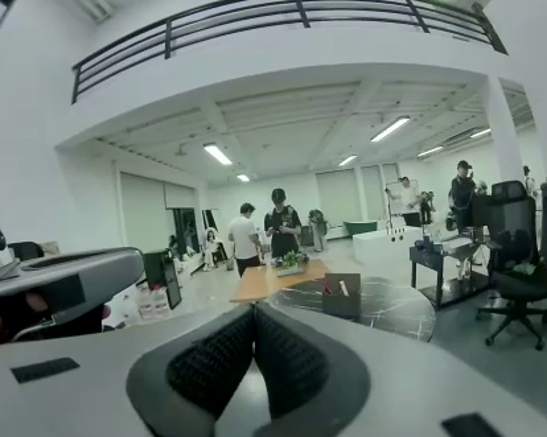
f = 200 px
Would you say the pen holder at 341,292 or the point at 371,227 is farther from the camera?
The point at 371,227.
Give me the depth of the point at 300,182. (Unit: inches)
Approximately 217.8 in.
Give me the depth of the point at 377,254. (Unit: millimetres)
Approximately 4081 mm.
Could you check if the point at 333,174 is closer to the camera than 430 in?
Yes.
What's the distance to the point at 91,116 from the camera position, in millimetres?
Approximately 1533 mm.
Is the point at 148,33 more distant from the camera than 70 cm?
Yes.
